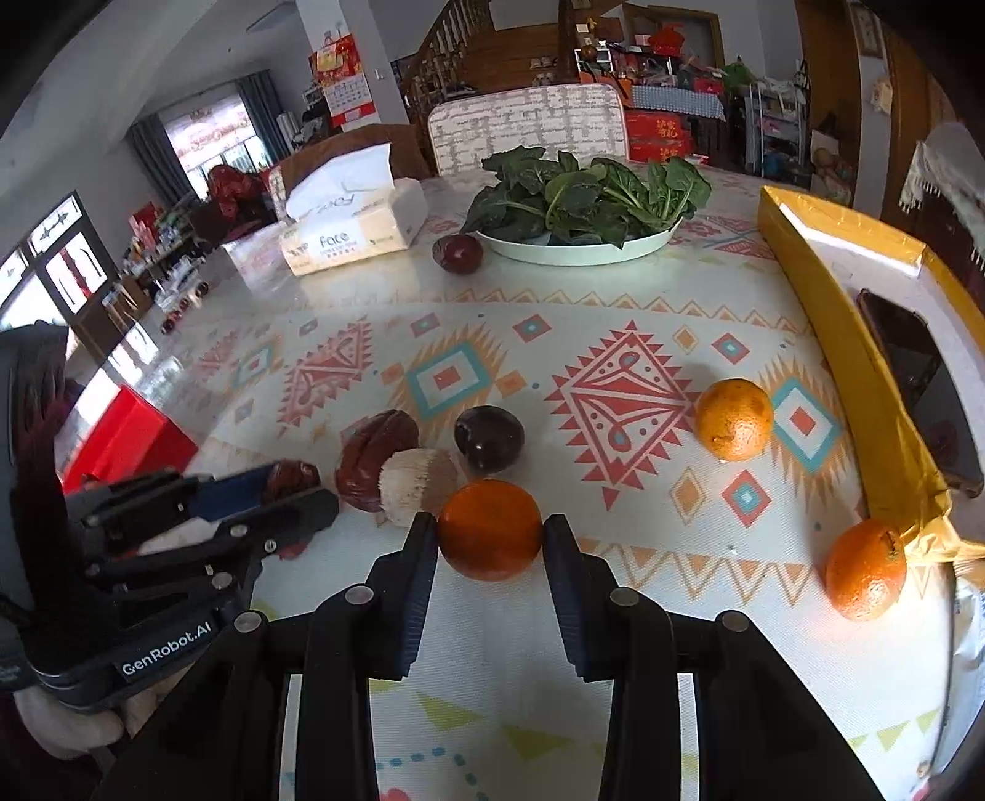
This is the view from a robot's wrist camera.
In pixel coordinates with the origin at the top-left and y increasing downward, which has the smaller y value: the orange located at x=490, y=521 or the red fruit located at x=460, y=254? The red fruit
If the rule is 'grab the orange located at x=490, y=521 unless it is farther from the camera than the red fruit located at x=460, y=254', should the orange located at x=490, y=521 be grabbed? Yes
Does `assert z(the red fruit located at x=460, y=254) >= z(the orange located at x=490, y=521)` pass, with z the distance along the camera's optical axis? Yes
